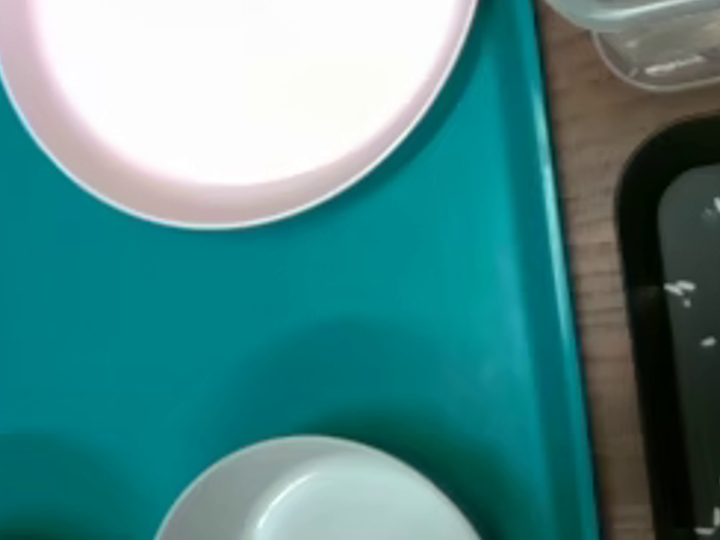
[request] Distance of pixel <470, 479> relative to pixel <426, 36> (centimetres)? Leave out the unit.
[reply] 15.0
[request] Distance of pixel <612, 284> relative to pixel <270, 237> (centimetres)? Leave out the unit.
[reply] 12.2
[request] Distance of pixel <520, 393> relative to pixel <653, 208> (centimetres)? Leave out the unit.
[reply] 7.4
